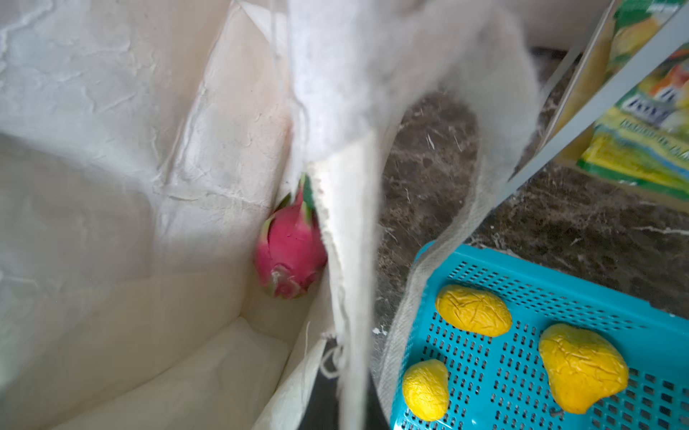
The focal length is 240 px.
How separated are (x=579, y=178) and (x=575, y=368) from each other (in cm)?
24.1

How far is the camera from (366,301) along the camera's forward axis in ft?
0.243

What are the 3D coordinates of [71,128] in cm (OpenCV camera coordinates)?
(-17.2, -5.0, 15.1)

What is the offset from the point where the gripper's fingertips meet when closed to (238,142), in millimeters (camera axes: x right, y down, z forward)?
(-99, -112, 131)

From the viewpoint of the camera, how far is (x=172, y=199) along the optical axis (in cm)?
21.1

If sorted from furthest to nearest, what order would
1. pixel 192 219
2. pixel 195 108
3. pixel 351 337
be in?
pixel 192 219
pixel 195 108
pixel 351 337

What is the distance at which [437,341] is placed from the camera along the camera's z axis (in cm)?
33.3

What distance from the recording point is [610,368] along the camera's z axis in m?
0.240

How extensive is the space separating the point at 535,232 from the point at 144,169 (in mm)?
458

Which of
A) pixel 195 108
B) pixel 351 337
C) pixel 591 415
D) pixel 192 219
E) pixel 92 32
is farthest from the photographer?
pixel 591 415

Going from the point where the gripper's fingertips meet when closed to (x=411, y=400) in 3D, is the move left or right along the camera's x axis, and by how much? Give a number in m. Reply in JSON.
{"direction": "right", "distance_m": 0.081}

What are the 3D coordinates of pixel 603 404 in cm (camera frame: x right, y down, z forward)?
(28.6, 19.8, 26.4)

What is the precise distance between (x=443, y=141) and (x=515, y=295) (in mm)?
238

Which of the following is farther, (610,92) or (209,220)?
(209,220)

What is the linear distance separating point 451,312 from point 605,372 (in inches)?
5.71

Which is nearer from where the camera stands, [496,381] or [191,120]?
[191,120]

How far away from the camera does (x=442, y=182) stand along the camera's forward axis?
386 mm

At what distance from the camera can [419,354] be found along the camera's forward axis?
0.333 metres

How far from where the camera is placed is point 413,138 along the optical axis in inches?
16.31

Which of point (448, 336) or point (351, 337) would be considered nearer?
point (351, 337)

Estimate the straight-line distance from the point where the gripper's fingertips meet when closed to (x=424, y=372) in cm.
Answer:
25.7

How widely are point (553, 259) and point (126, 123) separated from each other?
48.2cm

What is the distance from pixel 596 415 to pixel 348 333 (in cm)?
38.6

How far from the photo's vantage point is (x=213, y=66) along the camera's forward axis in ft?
0.620

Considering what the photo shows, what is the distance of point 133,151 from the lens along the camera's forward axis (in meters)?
0.177

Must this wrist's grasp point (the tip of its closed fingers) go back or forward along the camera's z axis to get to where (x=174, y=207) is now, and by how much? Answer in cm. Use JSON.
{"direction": "forward", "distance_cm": 12.0}

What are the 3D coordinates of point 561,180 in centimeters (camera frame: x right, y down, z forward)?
(31.6, -4.5, 35.0)
